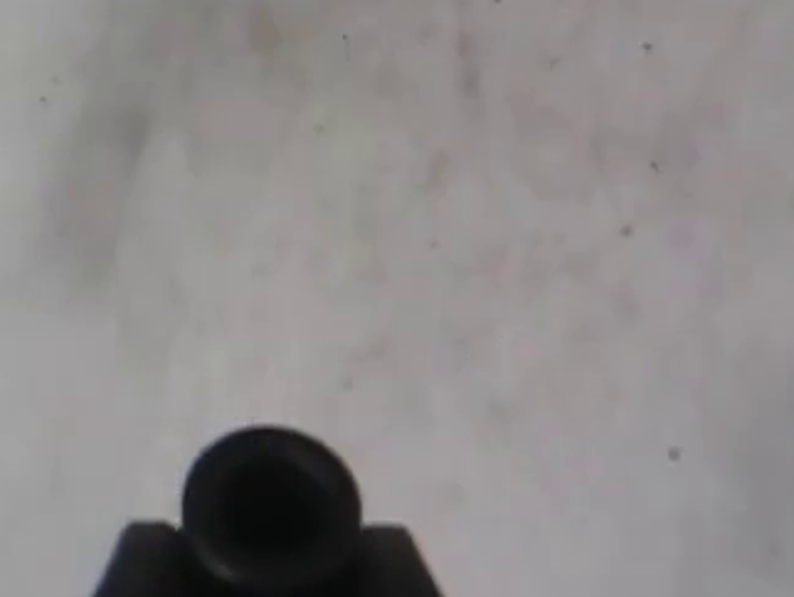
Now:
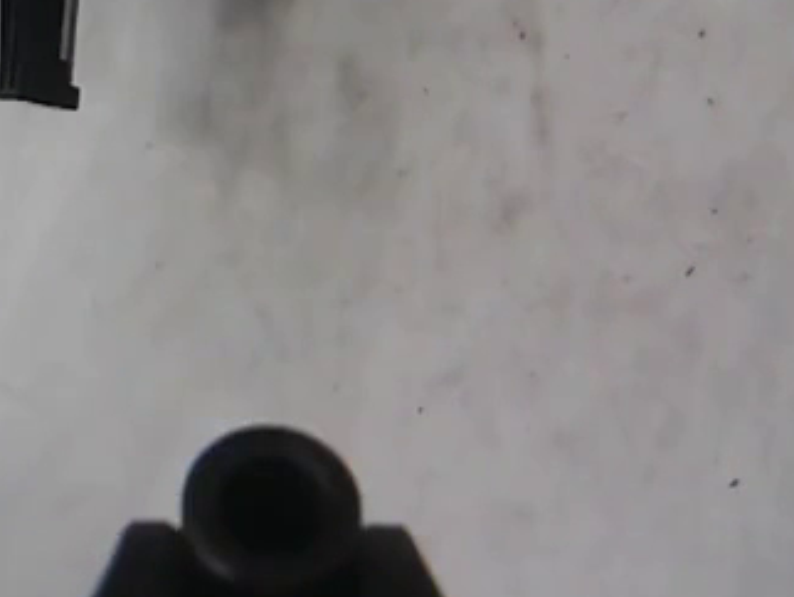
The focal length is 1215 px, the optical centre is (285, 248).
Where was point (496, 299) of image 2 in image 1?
[424, 264]
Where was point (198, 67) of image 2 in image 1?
[96, 15]
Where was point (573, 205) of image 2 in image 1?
[503, 161]
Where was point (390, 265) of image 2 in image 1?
[310, 228]
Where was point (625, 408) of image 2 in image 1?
[562, 377]
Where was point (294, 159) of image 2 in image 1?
[203, 114]
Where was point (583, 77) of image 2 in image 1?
[511, 21]
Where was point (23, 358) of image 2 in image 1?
out of view
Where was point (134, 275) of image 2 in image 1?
[35, 242]
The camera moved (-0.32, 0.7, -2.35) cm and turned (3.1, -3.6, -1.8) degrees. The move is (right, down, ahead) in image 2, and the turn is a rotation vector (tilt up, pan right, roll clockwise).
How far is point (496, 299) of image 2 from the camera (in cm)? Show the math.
In image 1: (424, 264)
Lens distortion: small
With the camera's turn undone = (424, 264) rotated by (-3.1, 3.6, 1.8) degrees = (501, 336)
Shift in y = 336 - 299 = 37 px
Pixels from centre = 336 - 248 = 88 px
Depth = (focal length × move down - pixels from centre × move ahead) / shift = (1215 × 0.7 - 88 × (-2.35)) / 37 = (850.5 - (-206.8)) / 37 = 1057.3 / 37 = 28.6 cm
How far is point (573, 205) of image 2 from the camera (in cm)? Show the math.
In image 1: (503, 161)
Lens distortion: small
With the camera's turn undone = (503, 161) rotated by (-3.1, 3.6, 1.8) degrees = (584, 234)
Shift in y = 234 - 205 = 29 px
Pixels from centre = 234 - 248 = -14 px
Depth = (focal length × move down - pixels from centre × move ahead) / shift = (1215 × 0.7 - (-14) × (-2.35)) / 29 = (850.5 - 32.9) / 29 = 817.6 / 29 = 28.2 cm
